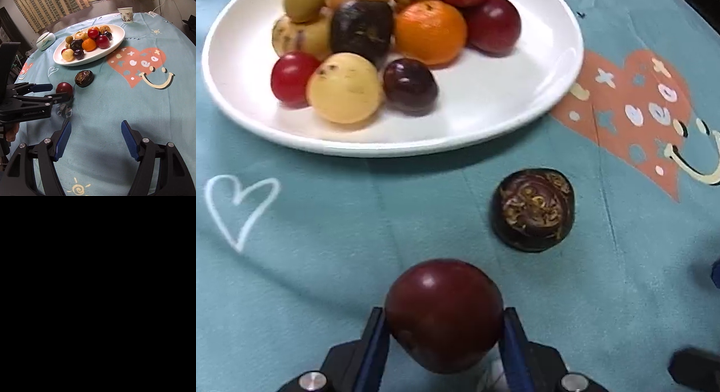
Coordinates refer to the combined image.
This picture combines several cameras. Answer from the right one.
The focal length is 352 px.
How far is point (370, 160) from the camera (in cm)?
17.7
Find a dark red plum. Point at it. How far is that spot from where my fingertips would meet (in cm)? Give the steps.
Where the fingertips would meet: pixel (441, 317), depth ≈ 13.1 cm
Dark red plum: pixel (443, 314), depth ≈ 10.2 cm
Forward = object depth − fingertip depth = 10.2 − 13.1 = -2.9 cm
Right of the fingertips ≈ 0.1 cm
Down from the fingertips ≈ -0.8 cm
Straight-line distance = √(forward² + right² + down²) = √((-2.9)² + 0.1² + (-0.8)²) = 3.0 cm
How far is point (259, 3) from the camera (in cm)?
20.4
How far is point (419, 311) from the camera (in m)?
0.103
